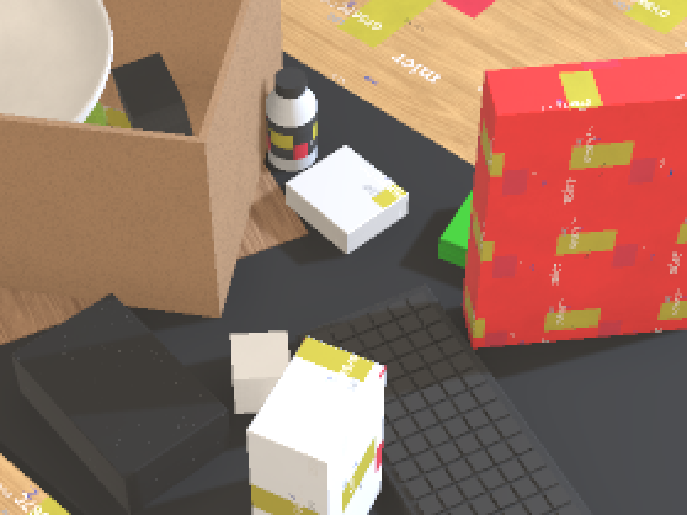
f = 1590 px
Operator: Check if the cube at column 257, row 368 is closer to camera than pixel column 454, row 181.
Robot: Yes.
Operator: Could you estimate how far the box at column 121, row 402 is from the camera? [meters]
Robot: About 1.3 m.
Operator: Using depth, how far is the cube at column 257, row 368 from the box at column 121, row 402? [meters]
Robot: About 0.1 m.
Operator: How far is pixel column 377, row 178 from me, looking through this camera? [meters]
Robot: About 1.5 m.
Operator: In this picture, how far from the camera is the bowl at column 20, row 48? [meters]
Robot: About 1.4 m.
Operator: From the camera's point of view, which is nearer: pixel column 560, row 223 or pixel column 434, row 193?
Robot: Pixel column 560, row 223.
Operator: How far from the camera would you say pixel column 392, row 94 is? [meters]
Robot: About 2.9 m.
